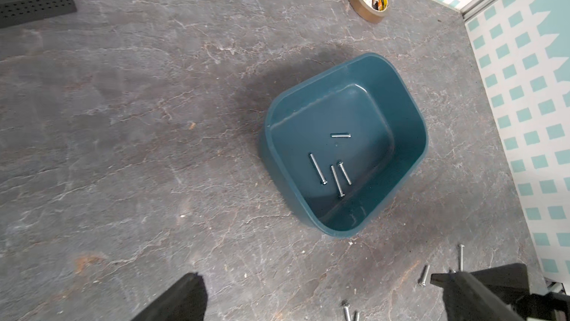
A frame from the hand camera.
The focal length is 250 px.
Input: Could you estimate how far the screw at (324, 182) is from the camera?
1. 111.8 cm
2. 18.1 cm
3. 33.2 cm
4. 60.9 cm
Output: 3
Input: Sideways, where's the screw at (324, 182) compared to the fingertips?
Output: right 0.5 cm
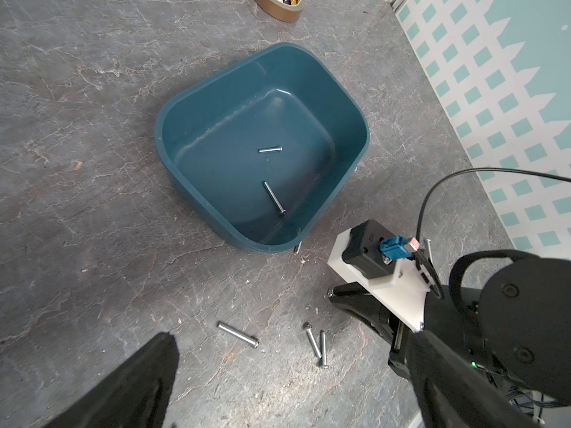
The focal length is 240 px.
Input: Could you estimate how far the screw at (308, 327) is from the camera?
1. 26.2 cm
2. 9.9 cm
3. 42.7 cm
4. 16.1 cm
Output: 1
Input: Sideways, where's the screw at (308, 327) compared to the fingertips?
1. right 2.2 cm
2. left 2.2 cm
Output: 1
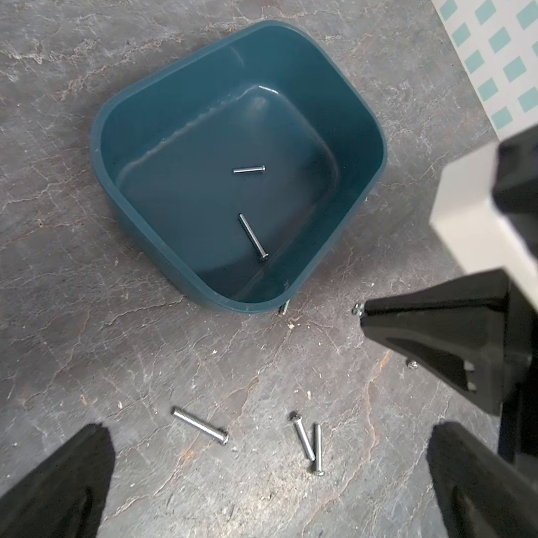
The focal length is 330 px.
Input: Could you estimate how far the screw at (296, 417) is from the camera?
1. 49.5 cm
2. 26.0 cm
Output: 2
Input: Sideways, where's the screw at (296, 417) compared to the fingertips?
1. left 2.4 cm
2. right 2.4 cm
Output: 2
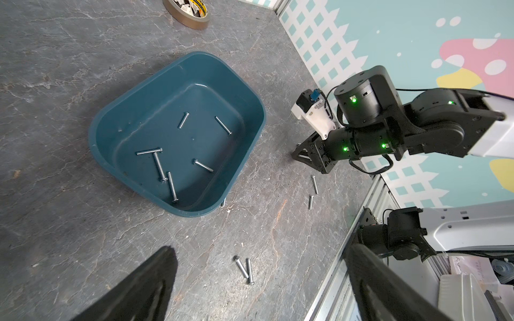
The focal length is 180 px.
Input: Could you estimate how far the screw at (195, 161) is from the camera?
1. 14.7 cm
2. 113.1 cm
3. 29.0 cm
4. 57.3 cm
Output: 3
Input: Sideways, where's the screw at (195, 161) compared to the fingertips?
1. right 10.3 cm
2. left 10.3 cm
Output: 2
